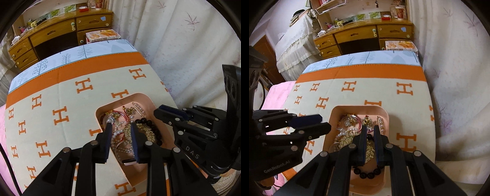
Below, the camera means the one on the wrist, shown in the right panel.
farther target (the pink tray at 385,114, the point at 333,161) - The pink tray at 385,114
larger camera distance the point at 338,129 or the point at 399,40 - The point at 399,40
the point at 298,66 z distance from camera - 1126 millimeters
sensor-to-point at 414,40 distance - 648 millimeters
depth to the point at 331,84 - 319 millimeters
